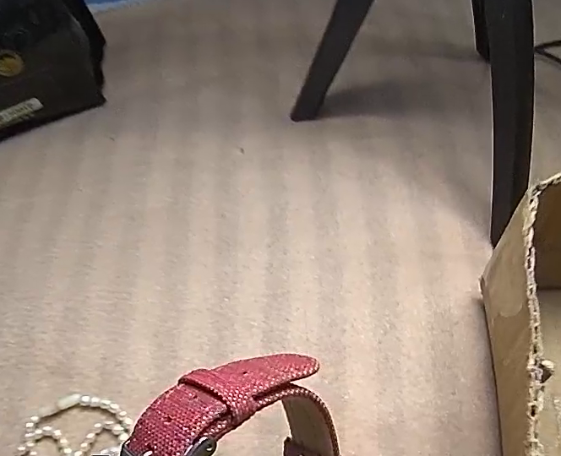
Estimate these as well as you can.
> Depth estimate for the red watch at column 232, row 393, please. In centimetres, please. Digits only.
10.3
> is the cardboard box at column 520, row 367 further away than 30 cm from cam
No
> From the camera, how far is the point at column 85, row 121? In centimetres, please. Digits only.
27.8
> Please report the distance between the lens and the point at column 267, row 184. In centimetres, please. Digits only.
23.8
